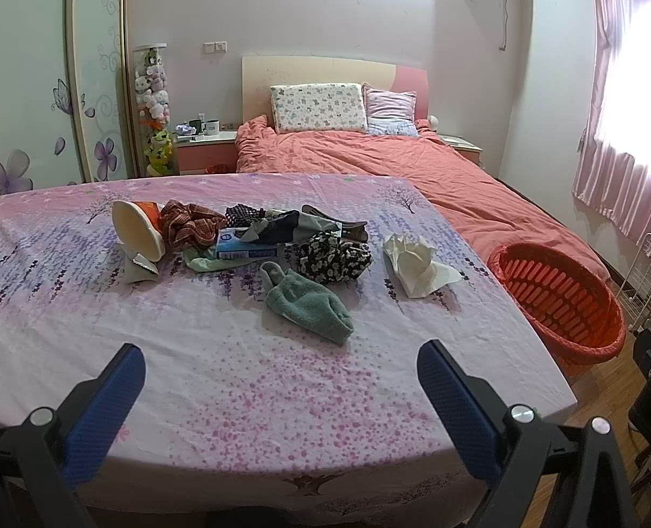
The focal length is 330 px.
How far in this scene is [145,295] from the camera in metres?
0.323

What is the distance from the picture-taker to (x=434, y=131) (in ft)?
8.280

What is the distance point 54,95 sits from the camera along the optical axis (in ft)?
3.263

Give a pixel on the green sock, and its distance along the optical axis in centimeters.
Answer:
(305, 303), 31.5 centimeters

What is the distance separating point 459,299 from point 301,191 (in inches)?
13.61

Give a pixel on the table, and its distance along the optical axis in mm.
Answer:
(230, 388), 246 mm

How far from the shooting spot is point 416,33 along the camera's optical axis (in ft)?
6.920

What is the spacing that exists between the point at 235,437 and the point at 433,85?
2891 millimetres

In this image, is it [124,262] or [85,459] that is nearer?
[85,459]

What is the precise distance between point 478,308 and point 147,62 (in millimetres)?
2379

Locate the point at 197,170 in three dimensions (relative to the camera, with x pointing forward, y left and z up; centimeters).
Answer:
(204.9, 86.0, 64.2)

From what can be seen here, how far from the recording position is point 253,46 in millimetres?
1953

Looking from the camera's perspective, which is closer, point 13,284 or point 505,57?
point 13,284

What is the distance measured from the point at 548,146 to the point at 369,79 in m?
1.708

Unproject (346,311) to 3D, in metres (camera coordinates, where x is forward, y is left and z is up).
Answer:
(0.312, -0.020, -0.045)

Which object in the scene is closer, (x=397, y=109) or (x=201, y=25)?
(x=201, y=25)

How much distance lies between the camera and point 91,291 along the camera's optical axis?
1.031ft

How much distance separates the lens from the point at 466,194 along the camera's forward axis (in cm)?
141.6

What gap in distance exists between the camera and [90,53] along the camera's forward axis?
1.209m
